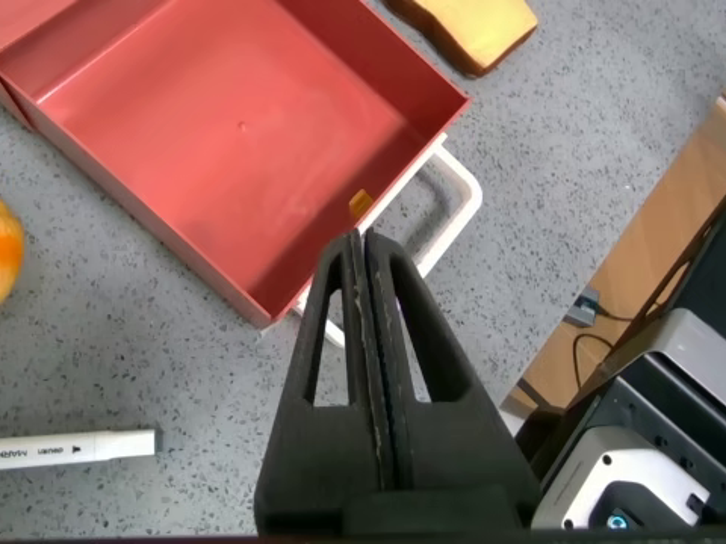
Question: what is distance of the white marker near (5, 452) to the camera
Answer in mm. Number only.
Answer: 237

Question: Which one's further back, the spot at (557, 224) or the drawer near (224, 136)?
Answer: spot at (557, 224)

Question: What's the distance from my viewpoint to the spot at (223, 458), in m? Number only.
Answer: 0.283

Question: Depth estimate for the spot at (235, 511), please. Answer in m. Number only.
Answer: 0.278

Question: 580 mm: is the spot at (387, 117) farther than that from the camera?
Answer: Nope

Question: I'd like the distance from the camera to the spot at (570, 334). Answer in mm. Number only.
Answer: 1425

